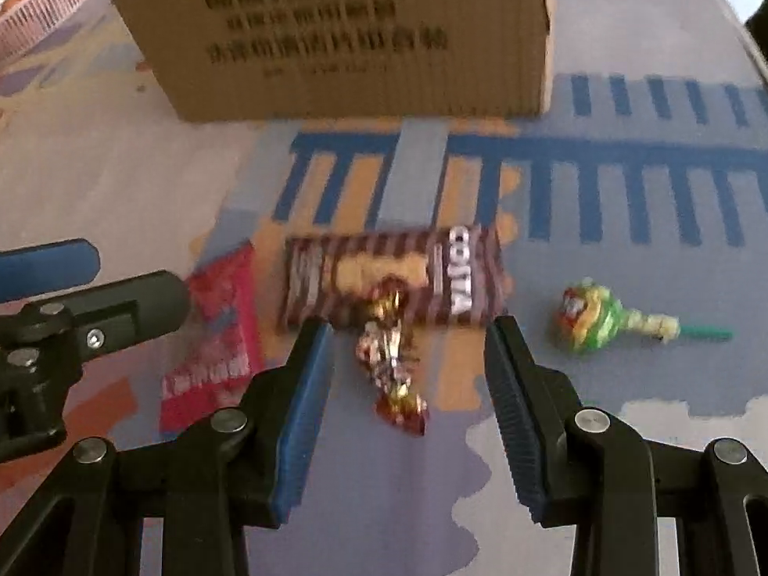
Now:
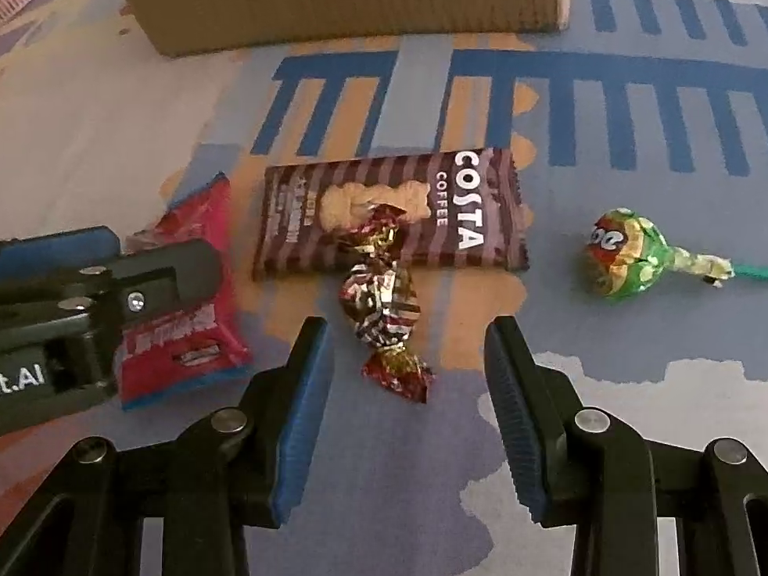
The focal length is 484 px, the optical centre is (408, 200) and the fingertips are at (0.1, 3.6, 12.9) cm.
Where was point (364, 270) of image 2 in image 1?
[375, 330]
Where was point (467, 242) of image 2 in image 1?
[458, 306]
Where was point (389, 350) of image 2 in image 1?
[395, 393]
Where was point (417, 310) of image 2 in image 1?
[418, 361]
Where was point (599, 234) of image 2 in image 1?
[565, 301]
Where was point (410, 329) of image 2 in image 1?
[412, 376]
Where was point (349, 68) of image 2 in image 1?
[357, 146]
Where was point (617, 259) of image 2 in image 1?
[578, 323]
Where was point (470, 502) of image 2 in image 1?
[460, 515]
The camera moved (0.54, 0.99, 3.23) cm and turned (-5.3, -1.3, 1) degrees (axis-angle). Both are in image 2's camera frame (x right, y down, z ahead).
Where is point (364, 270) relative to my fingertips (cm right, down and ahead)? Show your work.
In image 1: (375, 330)
Lens distortion: small
With the camera's turn undone = (375, 330) rotated by (5.3, 1.3, -1) degrees = (388, 283)
Shift in x = 388 - 364 = 24 px
Pixels from centre = 388 - 408 = -20 px
Depth = (focal length × move right - pixels from centre × move ahead) / shift = (484 × 0.54 - (-20) × 3.23) / 24 = (261.36 - (-64.6)) / 24 = 325.96 / 24 = 13.6 cm
Right of the camera = (x - centre x) × depth / focal length = (364 - 408) × 13.6 / 484 = -1.2 cm
Down from the camera = (y - centre y) × depth / focal length = (270 - 200) × 13.6 / 484 = 2.0 cm
From the fingertips = (right, down, depth) - fingertips = (-1.2, 2.0, 13.6) - (0.1, 3.6, 12.9) = (-1.3, -1.6, 0.7) cm
Between the fingers? maybe
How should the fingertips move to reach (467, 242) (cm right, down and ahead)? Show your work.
In image 1: (458, 306)
Lens distortion: too large to triangulate
Depth by eye ≈ 14.6 cm
Right of the camera = (x - centre x) × depth / focal length = (467 - 408) × 14.6 / 484 = 1.8 cm
Down from the camera = (y - centre y) × depth / focal length = (242 - 200) × 14.6 / 484 = 1.3 cm
From the fingertips = (right, down, depth) - fingertips = (1.8, 1.3, 14.6) - (0.1, 3.6, 12.9) = (1.7, -2.3, 1.7) cm
Between the fingers? no
